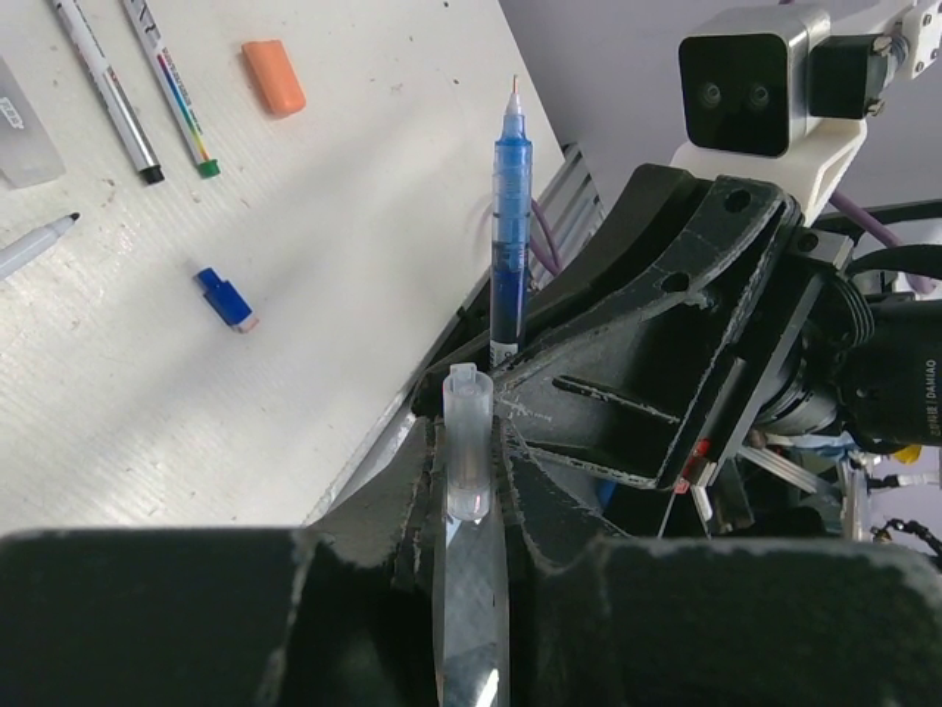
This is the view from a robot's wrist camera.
Q1. How far is the blue pen at [511, 150] beyond where the jaws currently end, along the gripper axis?
a. 4.3 cm b. 9.2 cm
A1. a

Q2. how far left-right is the blue pen at [511, 150] relative to the hand
(Unit: cm)
A2. right 0.9 cm

